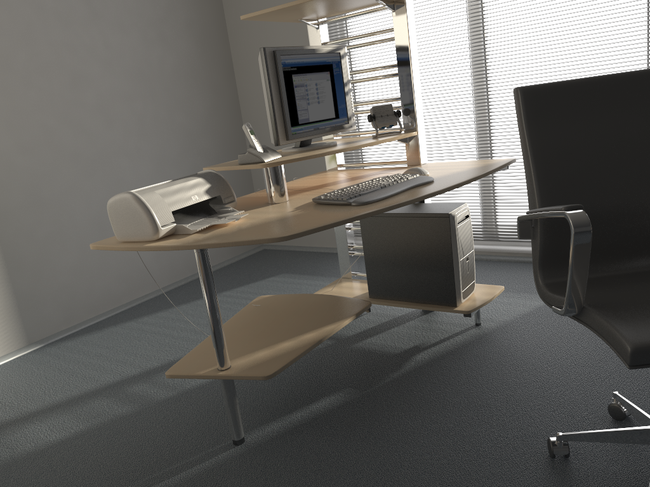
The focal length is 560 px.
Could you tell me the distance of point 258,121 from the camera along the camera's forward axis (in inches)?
166

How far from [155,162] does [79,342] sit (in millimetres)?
1245

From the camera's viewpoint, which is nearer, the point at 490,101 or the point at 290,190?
the point at 290,190

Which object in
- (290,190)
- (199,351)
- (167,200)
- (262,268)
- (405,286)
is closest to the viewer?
(167,200)

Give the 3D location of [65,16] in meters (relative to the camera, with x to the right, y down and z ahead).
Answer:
(-1.45, -1.27, 3.14)

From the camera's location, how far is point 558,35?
2967 millimetres

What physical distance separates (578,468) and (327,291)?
1.54 meters

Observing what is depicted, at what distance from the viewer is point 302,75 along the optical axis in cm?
229

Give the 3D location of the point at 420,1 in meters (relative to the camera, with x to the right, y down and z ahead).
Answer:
(0.59, -1.49, 3.46)

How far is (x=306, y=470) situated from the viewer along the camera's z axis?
1.72 meters

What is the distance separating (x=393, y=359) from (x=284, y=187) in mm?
857

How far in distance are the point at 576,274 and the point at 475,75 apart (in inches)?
90.3

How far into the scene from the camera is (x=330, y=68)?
242 centimetres

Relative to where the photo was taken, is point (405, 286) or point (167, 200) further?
point (405, 286)

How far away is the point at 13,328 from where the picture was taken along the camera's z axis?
2.97 metres

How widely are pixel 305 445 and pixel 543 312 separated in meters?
1.36

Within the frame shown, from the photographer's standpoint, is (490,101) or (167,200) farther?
(490,101)

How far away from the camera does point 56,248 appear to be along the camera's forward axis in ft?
10.3

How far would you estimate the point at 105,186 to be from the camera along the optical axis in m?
3.38

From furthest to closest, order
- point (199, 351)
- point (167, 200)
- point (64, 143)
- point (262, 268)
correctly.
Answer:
point (262, 268), point (64, 143), point (199, 351), point (167, 200)

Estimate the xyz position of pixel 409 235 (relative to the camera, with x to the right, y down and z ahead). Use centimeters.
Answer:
(37, -4, 249)

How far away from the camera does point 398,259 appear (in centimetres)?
256

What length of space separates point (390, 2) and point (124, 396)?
6.68 ft
